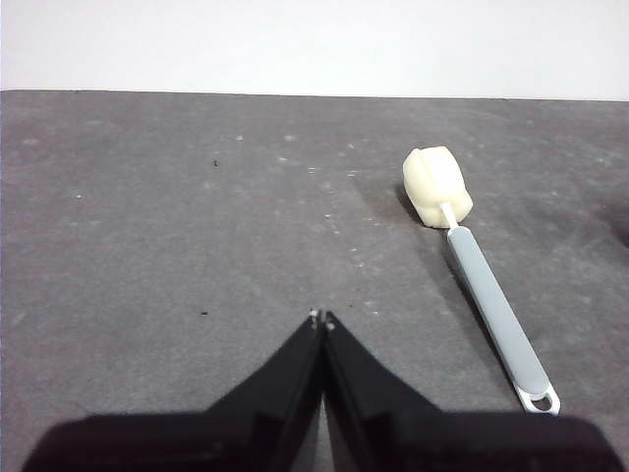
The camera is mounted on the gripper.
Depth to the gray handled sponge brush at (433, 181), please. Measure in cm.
39
